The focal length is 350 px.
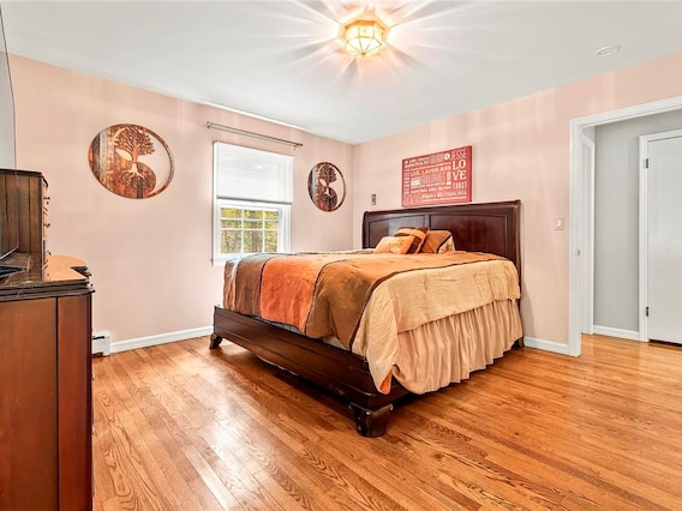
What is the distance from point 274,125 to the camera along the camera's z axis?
410cm

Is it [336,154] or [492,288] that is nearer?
[492,288]

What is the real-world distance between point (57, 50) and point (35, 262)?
2.14 meters

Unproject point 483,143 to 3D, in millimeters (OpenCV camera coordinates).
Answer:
(1479, -1169, 3643)

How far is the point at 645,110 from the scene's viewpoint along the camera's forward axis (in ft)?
8.94

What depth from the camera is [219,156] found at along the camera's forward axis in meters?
3.67

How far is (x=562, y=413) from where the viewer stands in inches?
80.0

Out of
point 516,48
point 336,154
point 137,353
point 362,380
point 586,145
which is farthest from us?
point 336,154

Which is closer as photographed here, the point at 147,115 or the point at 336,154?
the point at 147,115

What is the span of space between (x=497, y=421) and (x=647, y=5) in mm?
2556

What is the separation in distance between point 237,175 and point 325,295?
2.33 m

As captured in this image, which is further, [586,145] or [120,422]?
[586,145]

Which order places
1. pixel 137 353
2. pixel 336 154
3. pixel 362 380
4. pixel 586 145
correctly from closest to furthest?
pixel 362 380, pixel 137 353, pixel 586 145, pixel 336 154

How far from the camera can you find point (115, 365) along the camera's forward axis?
9.06 ft

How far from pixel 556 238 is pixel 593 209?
1080 millimetres

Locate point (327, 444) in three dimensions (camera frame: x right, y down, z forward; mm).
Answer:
(-69, 933, 1722)

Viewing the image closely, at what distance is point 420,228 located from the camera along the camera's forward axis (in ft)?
12.8

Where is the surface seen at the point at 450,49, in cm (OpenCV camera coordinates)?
(79, -148, 252)

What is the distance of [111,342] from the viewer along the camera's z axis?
120 inches

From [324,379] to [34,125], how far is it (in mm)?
2946

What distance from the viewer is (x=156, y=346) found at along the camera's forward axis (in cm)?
327

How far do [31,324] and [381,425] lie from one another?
1567 mm

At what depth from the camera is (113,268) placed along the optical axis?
3.07m
